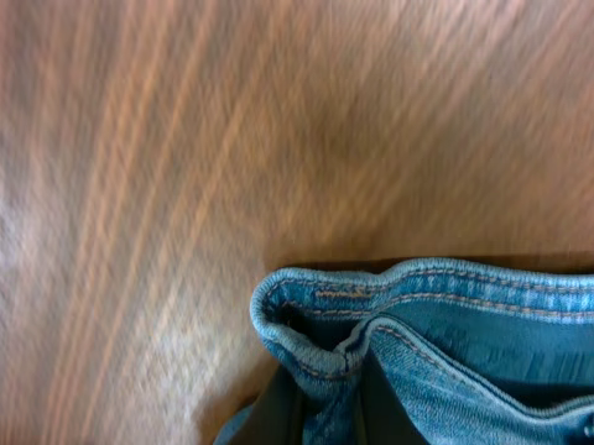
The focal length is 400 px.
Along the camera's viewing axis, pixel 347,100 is 2.9 in out.
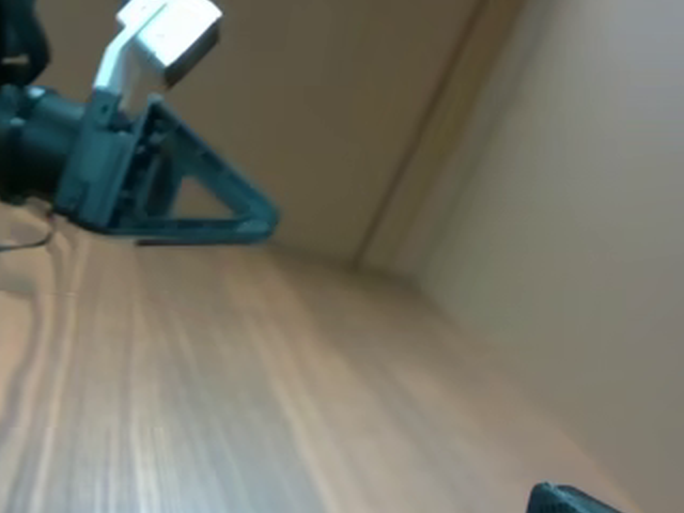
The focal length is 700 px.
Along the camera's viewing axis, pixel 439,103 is 41.8 in out.
